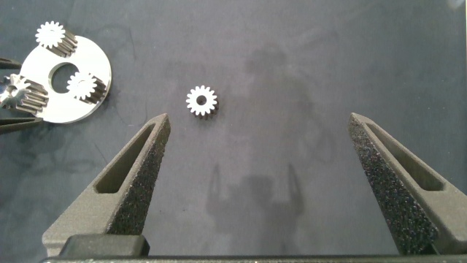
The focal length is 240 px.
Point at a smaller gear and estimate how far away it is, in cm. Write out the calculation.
Position in the image: (203, 103)
Opposite edges: (194, 89), (210, 115)
Apparent size = √((210 - 194)² + (115 - 89)²) = 31 px
Physical size ≈ 4.2 cm
Distance from the camera = focal length · physical size / apparent size = 240 · 4.2 / 31 = 32.5 cm
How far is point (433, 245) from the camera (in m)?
0.070
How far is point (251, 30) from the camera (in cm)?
36.0
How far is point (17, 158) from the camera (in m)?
0.342
